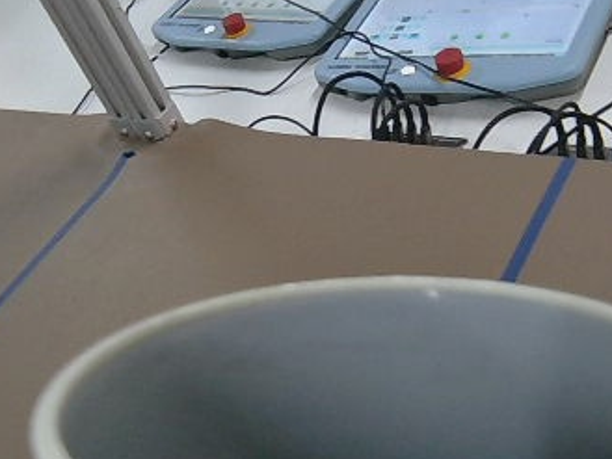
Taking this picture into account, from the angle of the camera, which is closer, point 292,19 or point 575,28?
point 575,28

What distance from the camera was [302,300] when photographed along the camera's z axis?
0.14 m

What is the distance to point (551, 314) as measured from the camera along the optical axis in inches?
5.24

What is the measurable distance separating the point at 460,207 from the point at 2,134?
55.5 cm

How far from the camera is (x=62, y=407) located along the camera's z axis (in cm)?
11.7

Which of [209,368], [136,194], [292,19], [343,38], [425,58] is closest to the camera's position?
[209,368]

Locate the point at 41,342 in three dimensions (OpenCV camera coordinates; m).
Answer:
(-0.200, 0.086, 0.653)

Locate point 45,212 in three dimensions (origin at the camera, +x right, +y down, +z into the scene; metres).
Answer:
(-0.238, -0.015, 0.787)

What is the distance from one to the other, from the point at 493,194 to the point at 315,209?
0.14 meters

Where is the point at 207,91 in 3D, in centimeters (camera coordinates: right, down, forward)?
(-12.2, -17.0, 106.1)

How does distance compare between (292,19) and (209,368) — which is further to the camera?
(292,19)

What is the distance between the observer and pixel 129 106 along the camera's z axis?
31.07 inches

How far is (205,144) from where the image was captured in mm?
776

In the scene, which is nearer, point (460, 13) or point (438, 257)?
point (438, 257)

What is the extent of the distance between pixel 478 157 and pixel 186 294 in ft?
0.79

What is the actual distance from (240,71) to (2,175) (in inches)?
12.99

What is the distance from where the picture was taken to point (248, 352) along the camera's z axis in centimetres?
14.2

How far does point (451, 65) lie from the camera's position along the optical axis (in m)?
0.84

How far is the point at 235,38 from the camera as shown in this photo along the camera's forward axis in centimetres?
107.1

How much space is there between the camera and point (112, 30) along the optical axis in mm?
730

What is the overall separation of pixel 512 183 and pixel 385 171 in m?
0.10

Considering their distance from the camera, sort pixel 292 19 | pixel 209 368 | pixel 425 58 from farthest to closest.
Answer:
1. pixel 292 19
2. pixel 425 58
3. pixel 209 368

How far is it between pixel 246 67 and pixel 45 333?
0.51 m
